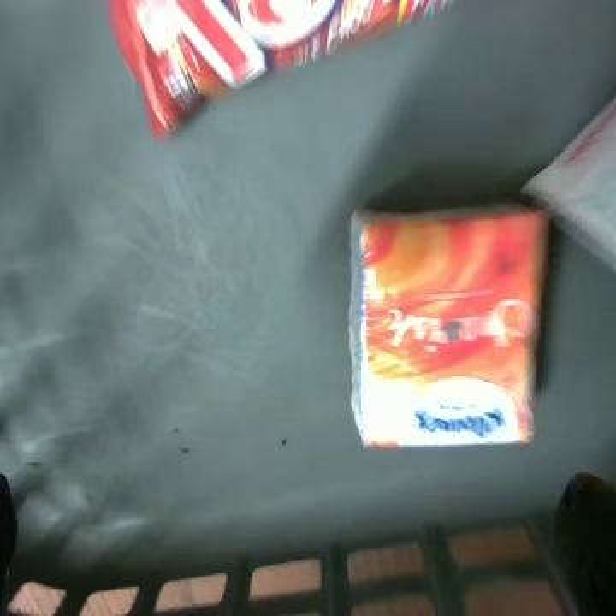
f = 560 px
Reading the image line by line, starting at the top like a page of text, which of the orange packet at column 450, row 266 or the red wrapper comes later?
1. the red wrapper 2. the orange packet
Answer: 2
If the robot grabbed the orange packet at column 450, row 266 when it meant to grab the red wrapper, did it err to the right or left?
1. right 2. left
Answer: 1
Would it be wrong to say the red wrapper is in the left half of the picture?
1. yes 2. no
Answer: 2
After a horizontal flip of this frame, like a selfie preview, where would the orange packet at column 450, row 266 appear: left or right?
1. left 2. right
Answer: 1
